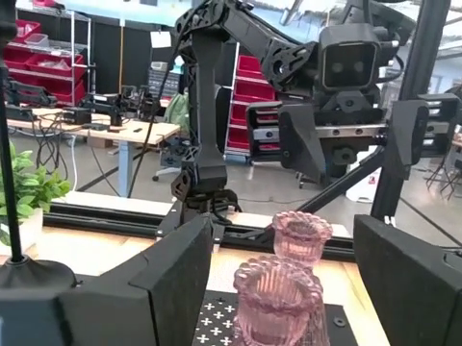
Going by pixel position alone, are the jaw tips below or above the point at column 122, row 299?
Above.
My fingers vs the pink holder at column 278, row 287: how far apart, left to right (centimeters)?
0.1 cm left.
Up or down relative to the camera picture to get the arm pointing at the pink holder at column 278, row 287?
Down.
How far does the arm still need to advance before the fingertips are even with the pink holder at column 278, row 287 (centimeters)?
1.0 cm.
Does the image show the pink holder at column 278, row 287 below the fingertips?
Yes.
